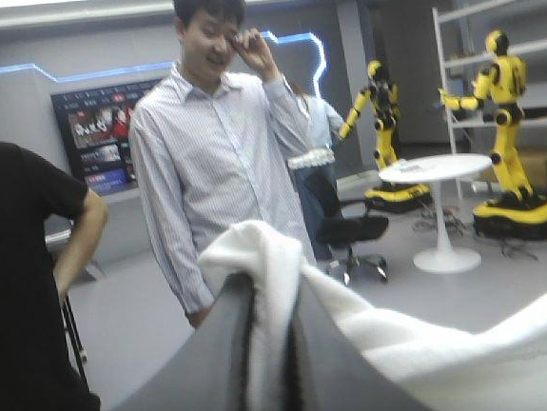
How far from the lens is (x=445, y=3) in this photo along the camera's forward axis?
3.804m

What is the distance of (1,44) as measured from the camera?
315.1cm

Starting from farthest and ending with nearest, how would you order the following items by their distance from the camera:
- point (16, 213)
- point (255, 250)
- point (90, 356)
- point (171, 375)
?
point (90, 356)
point (16, 213)
point (255, 250)
point (171, 375)

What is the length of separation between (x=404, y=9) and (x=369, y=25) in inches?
12.59

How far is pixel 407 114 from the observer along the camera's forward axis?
4.373 metres

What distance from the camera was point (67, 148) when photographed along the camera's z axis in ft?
11.170

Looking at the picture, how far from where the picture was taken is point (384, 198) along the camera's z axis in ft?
11.969

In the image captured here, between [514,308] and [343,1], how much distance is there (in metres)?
2.904

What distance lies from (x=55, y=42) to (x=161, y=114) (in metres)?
2.734

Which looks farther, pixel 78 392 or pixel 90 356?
pixel 90 356

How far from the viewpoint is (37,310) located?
104.3cm

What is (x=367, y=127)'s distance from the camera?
4444 mm

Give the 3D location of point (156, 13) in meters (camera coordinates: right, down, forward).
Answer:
(-0.868, -1.426, 3.437)

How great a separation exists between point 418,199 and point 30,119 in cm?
287.6

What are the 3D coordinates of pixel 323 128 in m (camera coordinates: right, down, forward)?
(0.318, -0.484, 2.948)

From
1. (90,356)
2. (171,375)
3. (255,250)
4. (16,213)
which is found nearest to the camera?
(171,375)

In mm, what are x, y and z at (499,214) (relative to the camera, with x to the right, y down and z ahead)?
(1560, 60, 3304)

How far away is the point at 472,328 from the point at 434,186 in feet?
3.141

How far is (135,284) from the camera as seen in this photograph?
12.892 ft

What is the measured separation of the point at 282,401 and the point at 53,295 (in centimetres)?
113.7

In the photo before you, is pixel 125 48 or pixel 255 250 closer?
pixel 255 250

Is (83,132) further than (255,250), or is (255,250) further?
(83,132)

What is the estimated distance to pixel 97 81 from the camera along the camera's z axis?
342.6 centimetres
